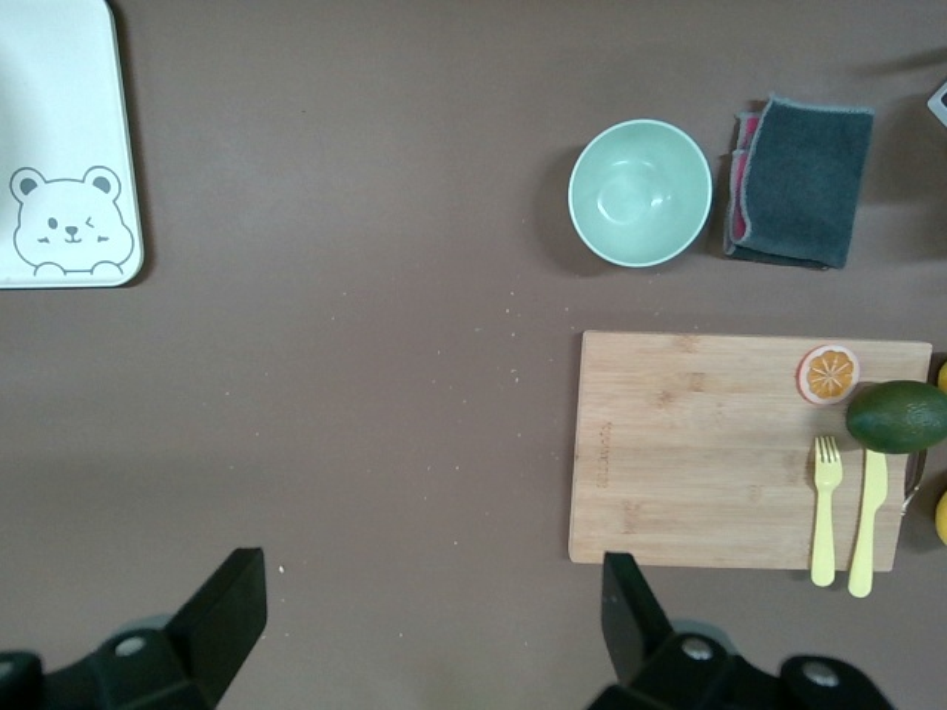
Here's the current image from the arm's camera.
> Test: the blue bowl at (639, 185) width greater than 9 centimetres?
yes
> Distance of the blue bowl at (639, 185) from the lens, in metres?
0.514 metres
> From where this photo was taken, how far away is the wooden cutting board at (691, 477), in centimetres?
56.6 centimetres
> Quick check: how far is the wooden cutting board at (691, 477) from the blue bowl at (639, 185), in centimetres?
28.6 centimetres
